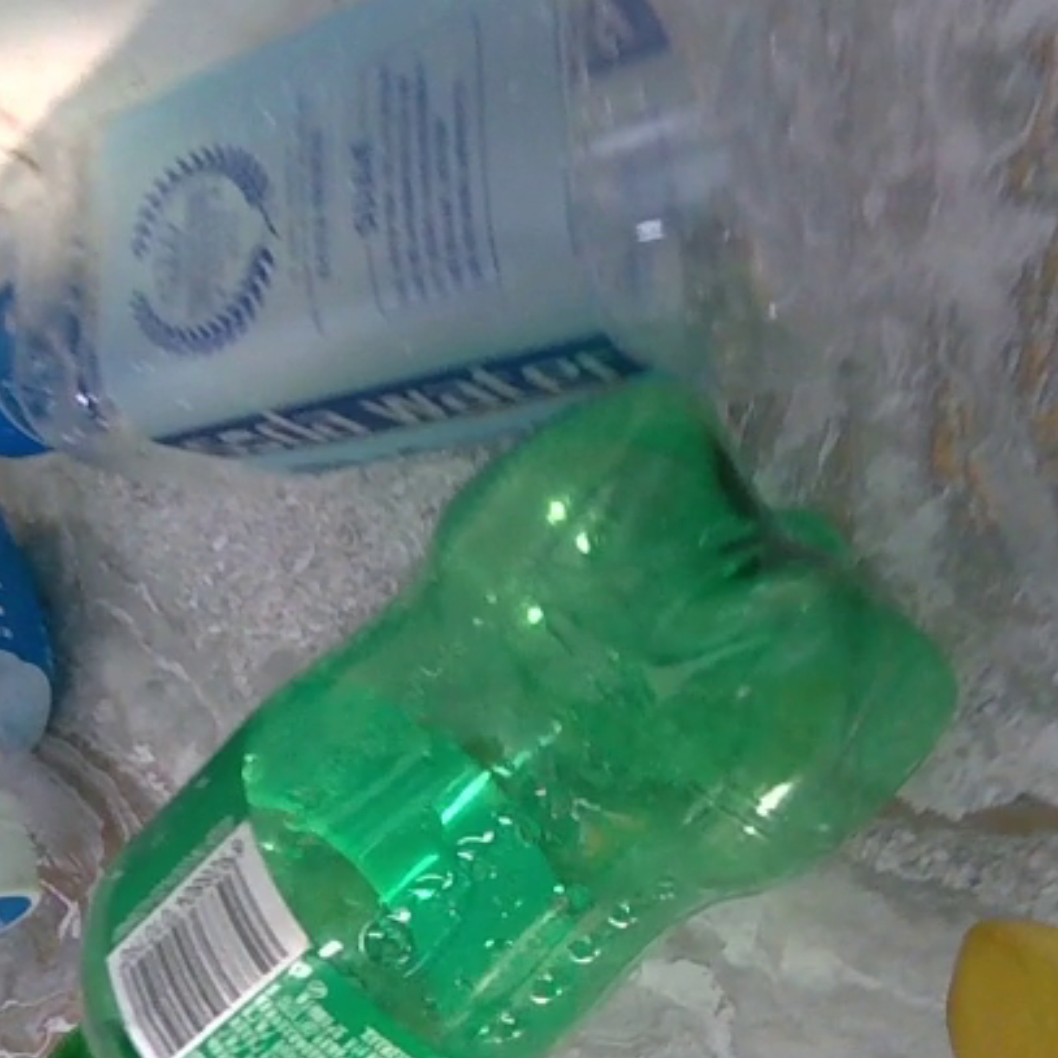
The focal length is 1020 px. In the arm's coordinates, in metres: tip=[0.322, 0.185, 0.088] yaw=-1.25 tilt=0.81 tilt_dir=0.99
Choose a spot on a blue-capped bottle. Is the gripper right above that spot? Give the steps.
Blue-capped bottle: pixel (427, 219)
Spot straight below the gripper: (574, 939)
Error right in the picture ≈ -0.009 m
Error up in the picture ≈ 0.083 m
Picture right, in the arm's axes = (cos(yaw), sin(yaw)) = (cos(-1.25), sin(-1.25)) = (0.315, -0.949)
Picture up, in the arm's axes = (-sin(yaw), cos(yaw)) = (0.949, 0.315)
Move = error right · picture right + error up · picture up = -0.009 · (0.315, -0.949) + 0.083 · (0.949, 0.315) = (0.076, 0.035) m
New position = tip + move = (0.322, 0.185) + (0.076, 0.035) = (0.398, 0.220) m
Length of the move = √(0.076² + 0.035²) = 0.084 m
Lined up (within 0.02 m)? 0.084 ≥ 0.02, so no
